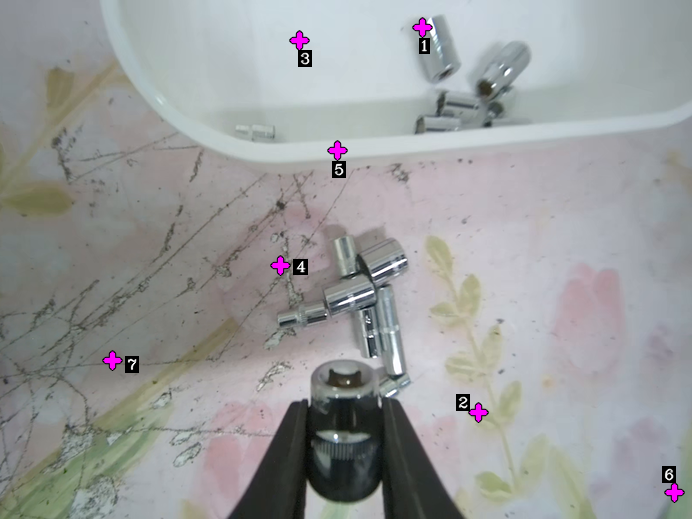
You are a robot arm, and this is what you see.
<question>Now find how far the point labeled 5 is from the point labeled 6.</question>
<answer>30.5 centimetres.</answer>
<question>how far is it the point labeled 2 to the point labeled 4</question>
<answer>14.4 centimetres.</answer>
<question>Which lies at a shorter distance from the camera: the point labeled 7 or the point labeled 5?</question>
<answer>The point labeled 5.</answer>
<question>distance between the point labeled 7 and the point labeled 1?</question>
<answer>23.4 centimetres.</answer>
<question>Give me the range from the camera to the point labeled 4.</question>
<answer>15.9 centimetres.</answer>
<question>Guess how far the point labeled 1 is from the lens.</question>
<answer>16.1 centimetres.</answer>
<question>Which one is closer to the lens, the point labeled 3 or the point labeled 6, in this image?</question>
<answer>The point labeled 3.</answer>
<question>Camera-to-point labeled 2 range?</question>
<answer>17.7 centimetres.</answer>
